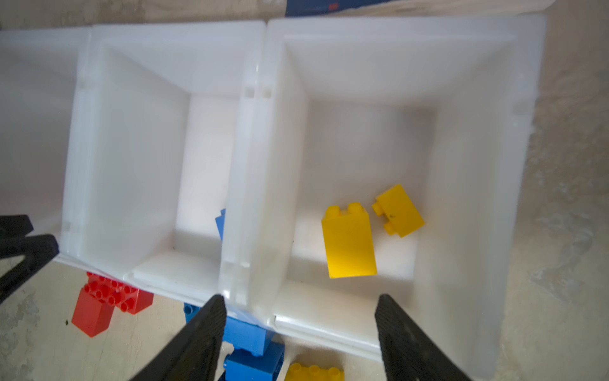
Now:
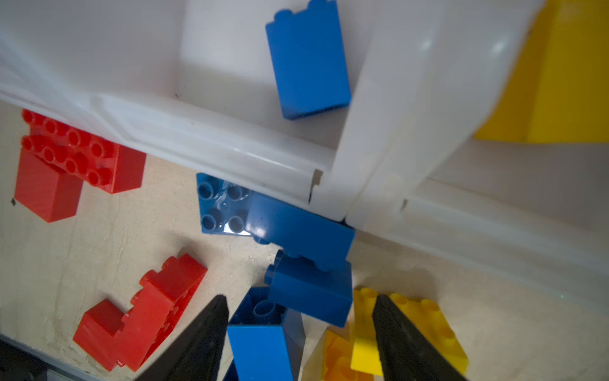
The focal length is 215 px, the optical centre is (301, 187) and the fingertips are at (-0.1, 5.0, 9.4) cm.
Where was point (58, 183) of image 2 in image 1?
[100, 309]
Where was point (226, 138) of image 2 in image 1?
[193, 287]
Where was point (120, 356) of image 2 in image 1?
out of view
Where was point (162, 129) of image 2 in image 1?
[162, 284]
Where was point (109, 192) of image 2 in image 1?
[132, 313]
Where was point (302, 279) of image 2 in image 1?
[242, 364]
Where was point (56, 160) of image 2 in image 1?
[103, 297]
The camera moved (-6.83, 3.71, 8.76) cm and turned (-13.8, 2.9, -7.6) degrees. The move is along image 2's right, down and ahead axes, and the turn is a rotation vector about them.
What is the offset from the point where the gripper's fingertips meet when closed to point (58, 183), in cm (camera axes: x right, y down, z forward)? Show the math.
Same point in image 1: (100, 309)
Lens distortion: small, but non-square pixels can throw off triangulation
Depth by eye ≈ 14.1 cm
Right of the camera = (x - centre x) * depth / focal length = (58 - 301) * 14.1 / 215 = -15.9 cm
Down from the camera = (y - centre y) * depth / focal length = (183 - 187) * 14.1 / 215 = -0.3 cm
From the fingertips = (right, down, depth) - fingertips = (-15.9, -0.3, 14.1) - (-0.1, 5.0, 9.4) = (-15.8, -5.3, 4.7) cm
Would closing now pinch that exact spot? no
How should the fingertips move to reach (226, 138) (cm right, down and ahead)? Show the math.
Same point in image 1: (193, 287)
Lens distortion: small, but non-square pixels can throw off triangulation
Depth by eye ≈ 8.3 cm
Right of the camera = (x - centre x) * depth / focal length = (226 - 301) * 8.3 / 215 = -2.9 cm
Down from the camera = (y - centre y) * depth / focal length = (138 - 187) * 8.3 / 215 = -1.9 cm
From the fingertips = (right, down, depth) - fingertips = (-2.9, -1.9, 8.3) - (-0.1, 5.0, 9.4) = (-2.8, -6.9, -1.1) cm
Would closing now pinch that exact spot? no
